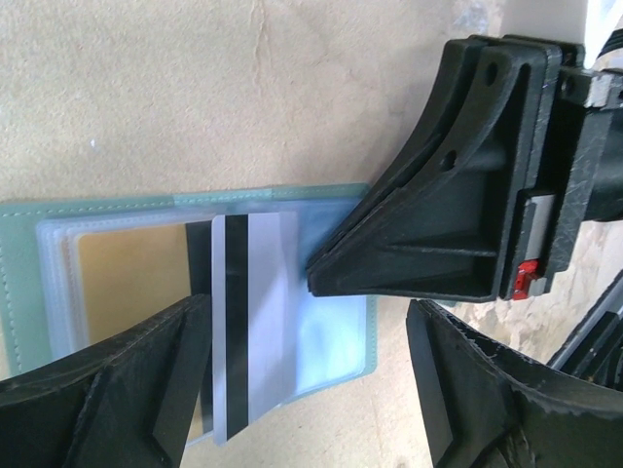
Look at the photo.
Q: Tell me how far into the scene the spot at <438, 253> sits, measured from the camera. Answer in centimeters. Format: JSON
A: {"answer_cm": 18.0}
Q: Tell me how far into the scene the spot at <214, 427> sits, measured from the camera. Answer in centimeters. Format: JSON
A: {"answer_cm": 18.8}
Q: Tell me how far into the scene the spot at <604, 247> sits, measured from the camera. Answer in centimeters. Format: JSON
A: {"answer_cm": 39.0}
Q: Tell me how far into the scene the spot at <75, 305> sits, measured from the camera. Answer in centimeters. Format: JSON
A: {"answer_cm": 15.4}
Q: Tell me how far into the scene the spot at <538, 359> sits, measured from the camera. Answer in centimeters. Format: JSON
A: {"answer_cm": 34.5}
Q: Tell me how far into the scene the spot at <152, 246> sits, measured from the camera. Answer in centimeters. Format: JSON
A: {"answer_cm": 16.6}
